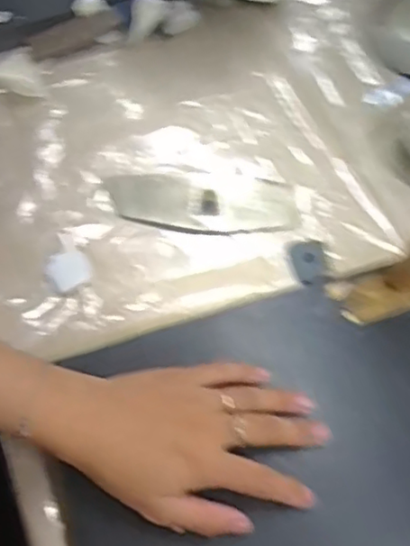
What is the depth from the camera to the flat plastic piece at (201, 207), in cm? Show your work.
Opposite edges: (108, 197), (297, 210)
True size across the view ≈ 16.1 cm
Size in pixels = √((297 - 108)² + (210 - 197)²) = 189 px
Focal length ≈ 620 px
Depth = focal length · true size / size in pixels = 620 · 16.1 / 189 = 52.8 cm
